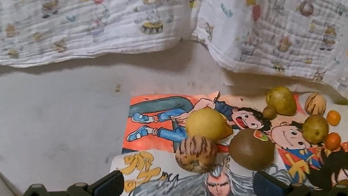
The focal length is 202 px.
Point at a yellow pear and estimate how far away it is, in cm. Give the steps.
Location: (206, 125)
Endpoints: (198, 109), (215, 142)
Size in pixels = sqrt((215 - 198)^2 + (142 - 109)^2) = 37 px
Physical size ≈ 5.4 cm
Depth = focal length * physical size / size in pixels = 202 * 5.4 / 37 = 29.5 cm
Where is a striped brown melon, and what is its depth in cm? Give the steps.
Location: (196, 154)
Endpoints: (176, 150), (216, 158)
Size in pixels = sqrt((216 - 176)^2 + (158 - 150)^2) = 41 px
Physical size ≈ 5.1 cm
Depth = focal length * physical size / size in pixels = 202 * 5.1 / 41 = 25.1 cm
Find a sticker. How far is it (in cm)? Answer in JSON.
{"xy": [261, 135], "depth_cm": 26.1}
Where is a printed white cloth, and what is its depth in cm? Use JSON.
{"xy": [159, 2], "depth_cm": 26.3}
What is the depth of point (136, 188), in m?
0.224
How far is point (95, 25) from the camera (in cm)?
29.2
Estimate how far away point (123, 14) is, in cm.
28.0
